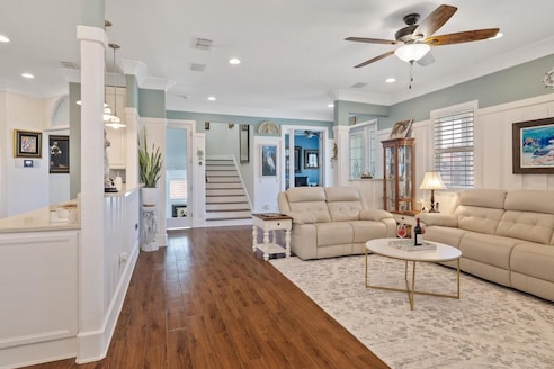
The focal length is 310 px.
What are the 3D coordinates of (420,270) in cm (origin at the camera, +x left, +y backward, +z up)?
(-182, -394, -109)

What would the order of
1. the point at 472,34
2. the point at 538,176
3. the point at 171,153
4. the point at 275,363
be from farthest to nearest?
the point at 171,153 > the point at 538,176 > the point at 472,34 > the point at 275,363

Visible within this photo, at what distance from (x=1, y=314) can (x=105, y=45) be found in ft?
6.26

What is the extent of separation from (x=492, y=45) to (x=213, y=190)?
7.03 m

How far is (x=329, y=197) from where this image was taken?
5.21 metres

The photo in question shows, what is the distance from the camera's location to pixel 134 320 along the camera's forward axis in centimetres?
267

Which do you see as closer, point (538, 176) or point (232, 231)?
point (538, 176)

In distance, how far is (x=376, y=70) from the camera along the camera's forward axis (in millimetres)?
4920

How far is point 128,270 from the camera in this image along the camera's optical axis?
12.0 feet

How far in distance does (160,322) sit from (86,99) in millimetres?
1865

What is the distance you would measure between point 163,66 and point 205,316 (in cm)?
373

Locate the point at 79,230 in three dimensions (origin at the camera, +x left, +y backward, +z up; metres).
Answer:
(1.35, -2.11, -0.31)

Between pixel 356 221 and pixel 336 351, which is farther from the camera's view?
pixel 356 221

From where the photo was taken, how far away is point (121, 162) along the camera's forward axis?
475cm

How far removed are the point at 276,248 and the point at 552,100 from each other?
13.5 ft

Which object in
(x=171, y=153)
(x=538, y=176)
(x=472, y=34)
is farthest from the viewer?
(x=171, y=153)

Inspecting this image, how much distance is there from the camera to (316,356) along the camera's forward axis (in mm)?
2143

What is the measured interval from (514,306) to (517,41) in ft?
10.6

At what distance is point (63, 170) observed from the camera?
6.36 metres

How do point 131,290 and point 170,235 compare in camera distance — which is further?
point 170,235

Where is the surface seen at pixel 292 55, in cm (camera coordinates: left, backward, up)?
(-21, -430, 182)

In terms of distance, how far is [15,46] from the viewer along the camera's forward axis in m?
3.85

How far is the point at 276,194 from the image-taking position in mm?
8343
